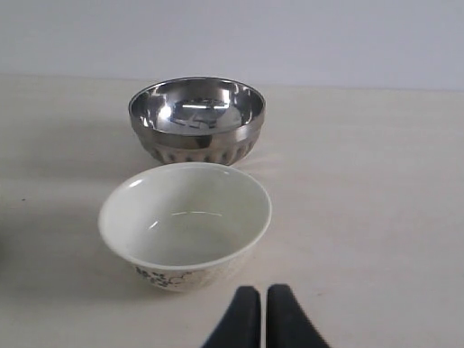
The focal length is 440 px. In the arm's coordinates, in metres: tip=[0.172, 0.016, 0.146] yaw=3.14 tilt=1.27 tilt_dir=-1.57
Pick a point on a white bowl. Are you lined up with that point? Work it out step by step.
White bowl: at (186, 223)
Where the gripper would land if lowered straight down: below the picture
Gap right in the picture ≈ -0.066 m
Gap up in the picture ≈ 0.222 m
Picture right, in the arm's axes = (cos(yaw), sin(yaw)) = (cos(3.14), sin(3.14)) = (-1.000, 0.002)
Picture up, in the arm's axes = (-sin(yaw), cos(yaw)) = (-0.002, -1.000)
Move = gap right × picture right + gap up × picture up = -0.066 × (-1.000, 0.002) + 0.222 × (-0.002, -1.000) = (0.066, -0.222) m
Goal = tip + move = (0.172, 0.016) + (0.066, -0.222) = (0.238, -0.206) m
Length of the move = √(0.066² + (-0.222)²) = 0.232 m
Lined up (within 0.02 m)? 0.232 ≥ 0.02, so no
